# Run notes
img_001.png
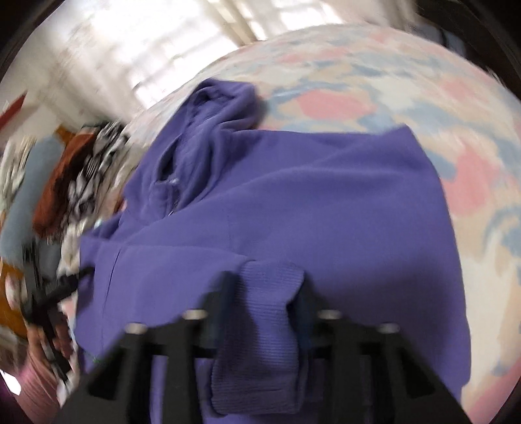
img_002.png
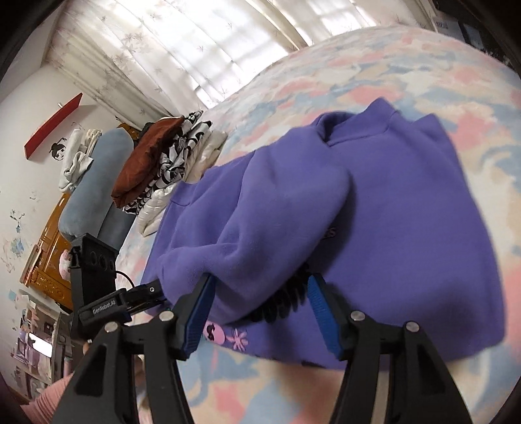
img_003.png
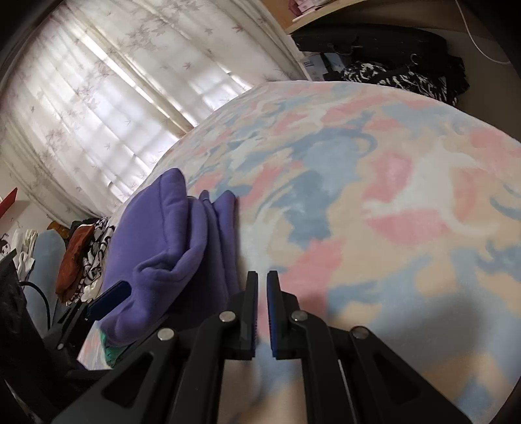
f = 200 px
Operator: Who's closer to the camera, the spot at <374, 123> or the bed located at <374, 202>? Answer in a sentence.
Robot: The bed located at <374, 202> is nearer.
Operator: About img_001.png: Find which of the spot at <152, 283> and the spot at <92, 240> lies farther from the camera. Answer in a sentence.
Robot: The spot at <92, 240> lies farther out.
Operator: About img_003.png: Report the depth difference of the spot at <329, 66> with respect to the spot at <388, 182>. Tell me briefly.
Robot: By about 554 mm.
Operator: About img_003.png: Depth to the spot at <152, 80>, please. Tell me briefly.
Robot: About 860 mm from the camera.
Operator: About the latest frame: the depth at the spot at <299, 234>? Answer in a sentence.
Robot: It's roughly 207 mm from the lens.
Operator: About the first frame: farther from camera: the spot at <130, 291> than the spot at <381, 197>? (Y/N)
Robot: Y
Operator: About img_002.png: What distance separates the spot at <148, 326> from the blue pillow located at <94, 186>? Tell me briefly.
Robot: About 952 mm, straight-line.
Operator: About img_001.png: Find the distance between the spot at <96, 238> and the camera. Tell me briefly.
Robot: Maybe 266 mm.
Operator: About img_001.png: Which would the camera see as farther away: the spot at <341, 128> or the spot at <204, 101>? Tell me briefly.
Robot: The spot at <204, 101>, I'd say.
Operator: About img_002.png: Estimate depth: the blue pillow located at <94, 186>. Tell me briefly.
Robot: Maybe 659 mm.
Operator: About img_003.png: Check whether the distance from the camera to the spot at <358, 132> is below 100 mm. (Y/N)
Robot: N
